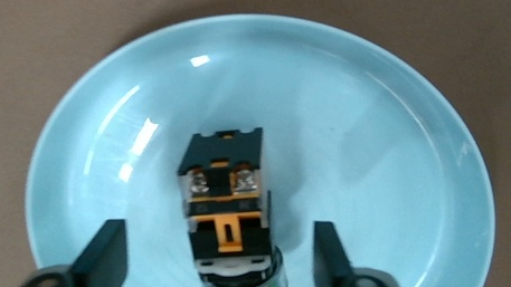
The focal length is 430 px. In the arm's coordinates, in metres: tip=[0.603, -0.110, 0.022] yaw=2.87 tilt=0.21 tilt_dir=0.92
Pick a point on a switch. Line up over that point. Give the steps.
Switch: pixel (229, 226)
Going straight down, the gripper lands at: (218, 254)
Offset right in the image: about 0.006 m
Offset up in the image: about 0.020 m
Image right, in the arm's axes = (cos(yaw), sin(yaw)) = (cos(2.87), sin(2.87)) = (-0.963, 0.268)
Image up, in the arm's axes = (-sin(yaw), cos(yaw)) = (-0.268, -0.963)
Move = offset right * image right + offset up * image up = 0.006 * (-0.963, 0.268) + 0.020 * (-0.268, -0.963) = (-0.011, -0.018) m
Goal = tip + move = (0.603, -0.110) + (-0.011, -0.018) = (0.592, -0.128) m
Length of the move = sqrt((-0.011)^2 + (-0.018)^2) = 0.021 m
Lined up to begin with (within 0.02 m)? 0.021 >= 0.02, so no
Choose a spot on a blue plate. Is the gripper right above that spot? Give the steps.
Blue plate: pixel (389, 153)
Going straight down, the gripper lands at: (218, 254)
Offset right in the image: about 0.065 m
Offset up in the image: about 0.034 m
Image right, in the arm's axes = (cos(yaw), sin(yaw)) = (cos(2.87), sin(2.87)) = (-0.963, 0.268)
Image up, in the arm's axes = (-sin(yaw), cos(yaw)) = (-0.268, -0.963)
Move = offset right * image right + offset up * image up = 0.065 * (-0.963, 0.268) + 0.034 * (-0.268, -0.963) = (-0.072, -0.015) m
Goal = tip + move = (0.603, -0.110) + (-0.072, -0.015) = (0.531, -0.125) m
Length of the move = sqrt((-0.072)^2 + (-0.015)^2) = 0.074 m
Lined up (within 0.02 m)? 0.074 >= 0.02, so no
